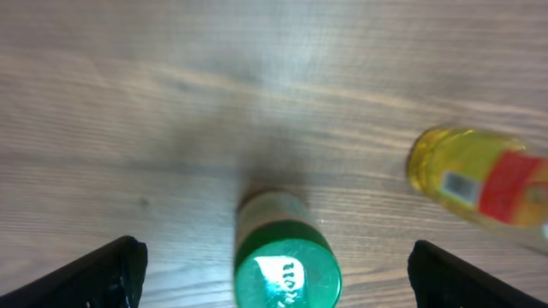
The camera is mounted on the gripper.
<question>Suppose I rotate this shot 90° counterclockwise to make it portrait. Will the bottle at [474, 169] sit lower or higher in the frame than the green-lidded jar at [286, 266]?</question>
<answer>Higher</answer>
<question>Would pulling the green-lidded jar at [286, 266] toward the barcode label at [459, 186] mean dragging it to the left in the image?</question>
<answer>No</answer>
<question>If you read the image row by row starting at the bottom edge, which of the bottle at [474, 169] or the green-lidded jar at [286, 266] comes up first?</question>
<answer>The green-lidded jar</answer>
